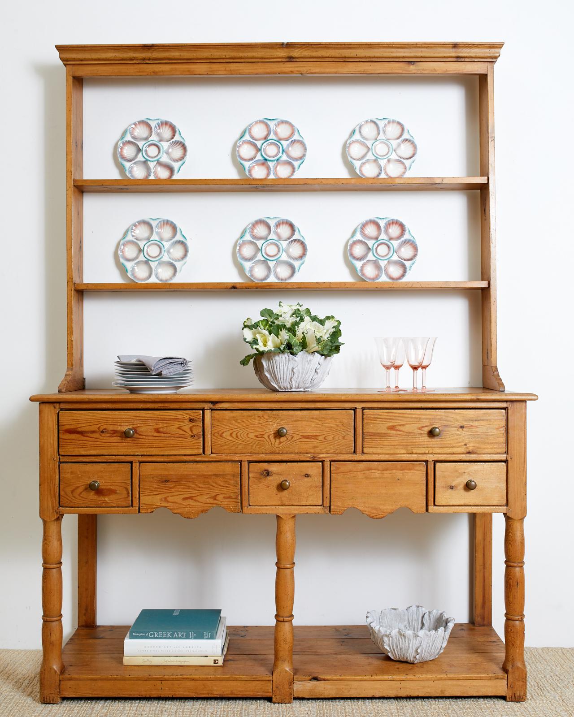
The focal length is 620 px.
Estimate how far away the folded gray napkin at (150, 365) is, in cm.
204.1
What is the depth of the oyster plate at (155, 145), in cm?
235.9
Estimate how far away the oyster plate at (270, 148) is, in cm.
236.1
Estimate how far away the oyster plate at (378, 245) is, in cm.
236.7
